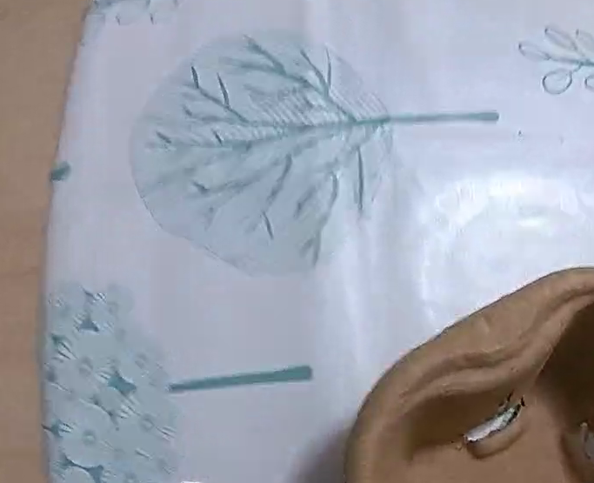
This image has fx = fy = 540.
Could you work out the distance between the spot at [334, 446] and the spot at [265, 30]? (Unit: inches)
5.7 inches
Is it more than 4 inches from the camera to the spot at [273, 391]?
yes
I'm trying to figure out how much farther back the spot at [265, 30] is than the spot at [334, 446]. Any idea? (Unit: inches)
2.1 inches
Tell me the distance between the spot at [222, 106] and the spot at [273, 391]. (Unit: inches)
3.7 inches
